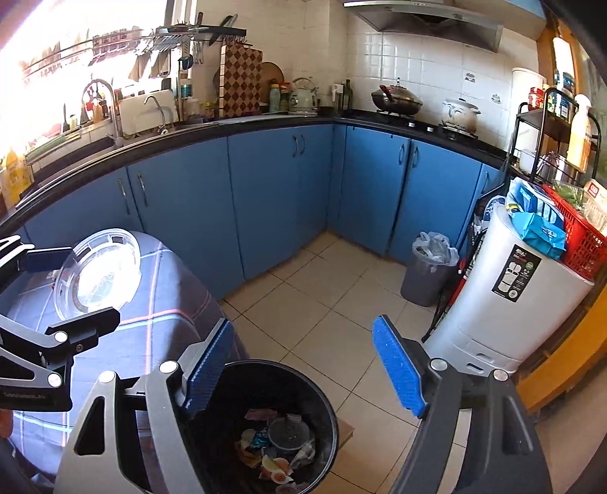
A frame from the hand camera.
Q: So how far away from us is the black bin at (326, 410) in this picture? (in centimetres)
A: Close to 25.6cm.
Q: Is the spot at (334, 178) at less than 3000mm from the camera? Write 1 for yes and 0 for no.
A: 1
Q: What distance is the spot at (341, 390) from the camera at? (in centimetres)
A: Close to 76.8cm.
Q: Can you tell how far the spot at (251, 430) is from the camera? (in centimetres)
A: Maybe 40.6cm.
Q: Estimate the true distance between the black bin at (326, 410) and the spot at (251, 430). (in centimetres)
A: About 27.8cm.
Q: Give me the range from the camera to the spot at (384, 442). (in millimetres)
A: 588mm, roughly.
